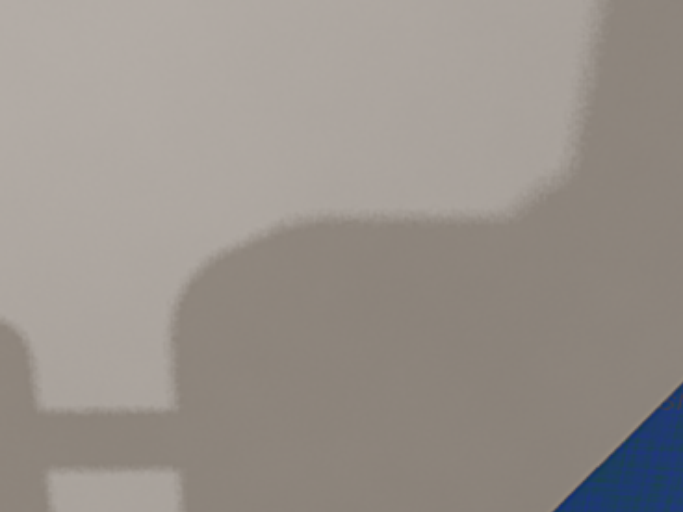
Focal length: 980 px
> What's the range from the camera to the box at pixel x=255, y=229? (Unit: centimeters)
roughly 13.0 cm
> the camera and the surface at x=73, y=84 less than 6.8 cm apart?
no
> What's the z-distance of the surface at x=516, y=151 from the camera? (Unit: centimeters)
roughly 12.7 cm
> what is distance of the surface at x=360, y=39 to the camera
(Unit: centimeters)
roughly 12.1 cm
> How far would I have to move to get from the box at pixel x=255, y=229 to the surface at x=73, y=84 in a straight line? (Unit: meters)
roughly 0.030 m
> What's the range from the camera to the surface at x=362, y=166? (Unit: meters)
roughly 0.127 m
